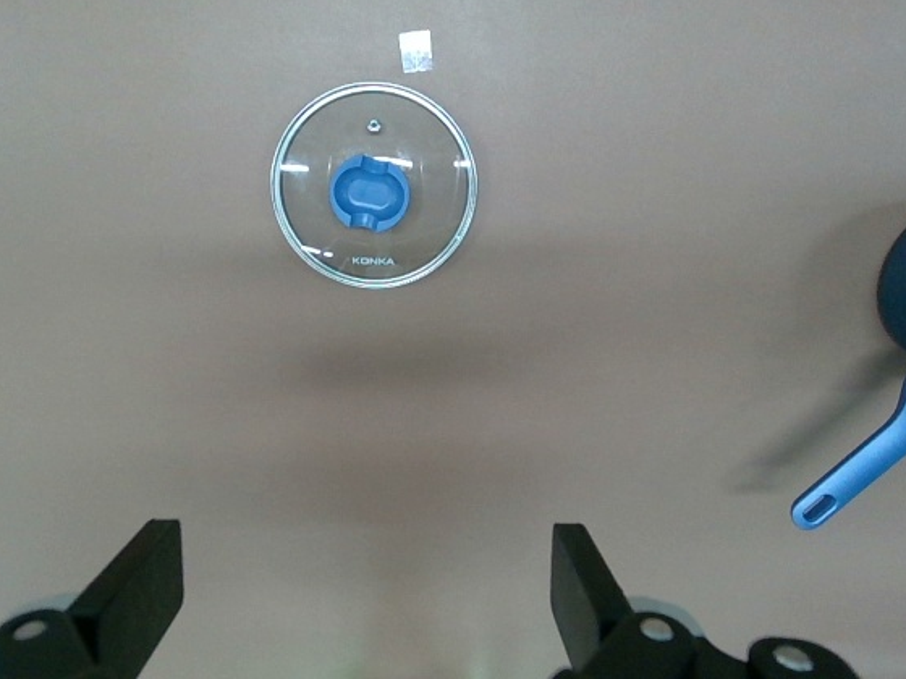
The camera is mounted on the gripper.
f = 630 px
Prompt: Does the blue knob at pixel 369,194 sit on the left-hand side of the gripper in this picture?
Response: Yes

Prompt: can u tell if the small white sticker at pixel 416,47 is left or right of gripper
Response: Right

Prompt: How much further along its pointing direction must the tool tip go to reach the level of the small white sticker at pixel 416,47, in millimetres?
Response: 355 millimetres

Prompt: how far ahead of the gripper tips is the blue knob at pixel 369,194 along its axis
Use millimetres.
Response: 330 millimetres

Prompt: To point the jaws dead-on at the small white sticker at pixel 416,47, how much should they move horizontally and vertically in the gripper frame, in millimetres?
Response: 15 millimetres to the right, 231 millimetres up

